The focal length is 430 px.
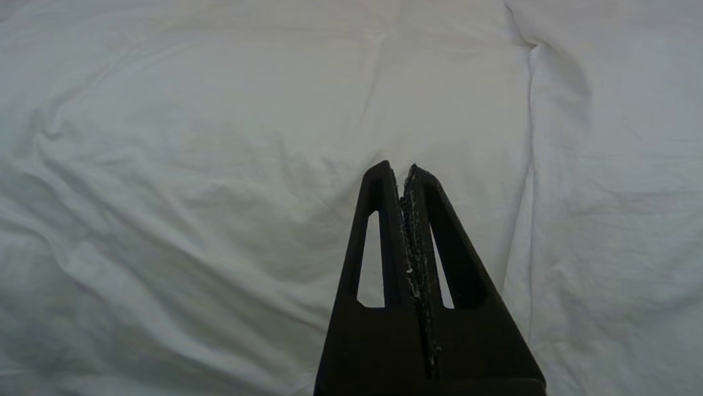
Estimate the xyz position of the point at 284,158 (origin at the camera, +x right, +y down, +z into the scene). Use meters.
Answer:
(-0.066, -0.039, 0.426)

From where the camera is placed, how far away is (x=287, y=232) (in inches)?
16.81

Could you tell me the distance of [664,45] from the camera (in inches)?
15.78

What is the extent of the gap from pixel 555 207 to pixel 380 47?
1.004ft

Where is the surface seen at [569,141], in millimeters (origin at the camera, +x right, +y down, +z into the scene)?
(196, -51, 370)

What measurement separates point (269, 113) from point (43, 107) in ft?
0.792

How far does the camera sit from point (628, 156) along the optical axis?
13.77 inches

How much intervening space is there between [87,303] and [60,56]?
0.290 meters

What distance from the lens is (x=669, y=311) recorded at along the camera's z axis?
1.102ft

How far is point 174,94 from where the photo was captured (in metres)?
0.466

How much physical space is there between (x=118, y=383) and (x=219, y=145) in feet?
0.812

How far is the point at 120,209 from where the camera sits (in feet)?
1.435

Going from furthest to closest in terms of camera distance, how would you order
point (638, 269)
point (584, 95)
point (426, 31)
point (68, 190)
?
point (426, 31)
point (68, 190)
point (584, 95)
point (638, 269)

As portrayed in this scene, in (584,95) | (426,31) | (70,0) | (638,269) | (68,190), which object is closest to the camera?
(638,269)

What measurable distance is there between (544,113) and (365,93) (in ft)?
0.598

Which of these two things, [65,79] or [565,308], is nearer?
[565,308]

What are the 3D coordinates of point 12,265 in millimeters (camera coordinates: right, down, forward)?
(-342, 68, 442)

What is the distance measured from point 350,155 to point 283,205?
8.2cm

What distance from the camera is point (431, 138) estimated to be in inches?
16.17

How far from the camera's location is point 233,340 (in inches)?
17.83

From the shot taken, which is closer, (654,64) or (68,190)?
(654,64)

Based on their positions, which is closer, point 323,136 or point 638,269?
point 638,269

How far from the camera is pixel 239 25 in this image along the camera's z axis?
1.957 feet
